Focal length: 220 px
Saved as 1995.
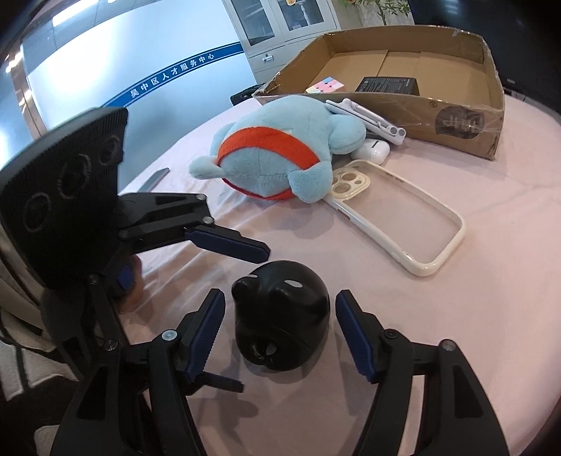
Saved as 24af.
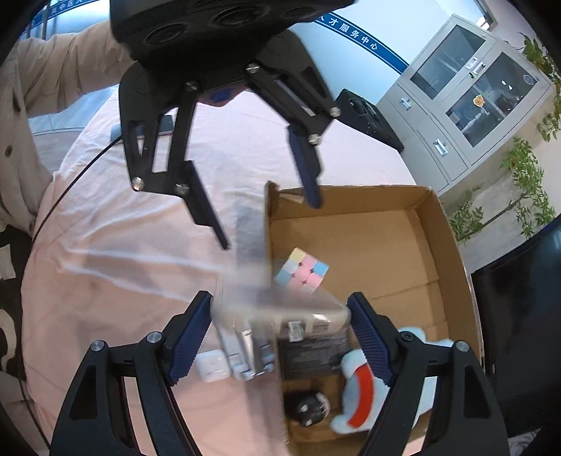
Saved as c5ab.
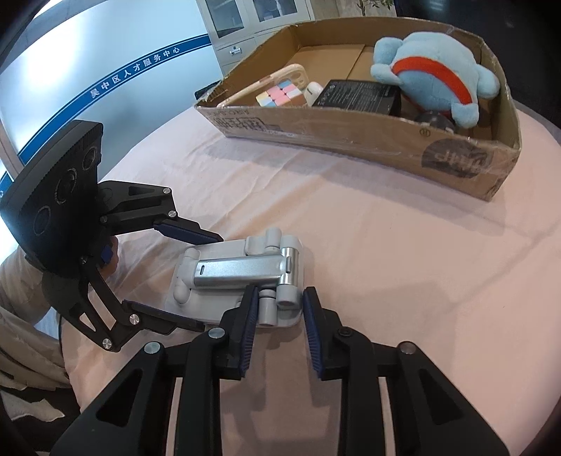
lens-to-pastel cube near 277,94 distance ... 25 centimeters.
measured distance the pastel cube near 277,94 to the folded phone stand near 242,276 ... 24 centimeters.
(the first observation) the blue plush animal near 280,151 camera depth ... 18 centimeters.
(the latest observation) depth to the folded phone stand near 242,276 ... 12 centimeters.
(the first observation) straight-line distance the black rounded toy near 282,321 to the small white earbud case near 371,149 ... 21 centimeters.
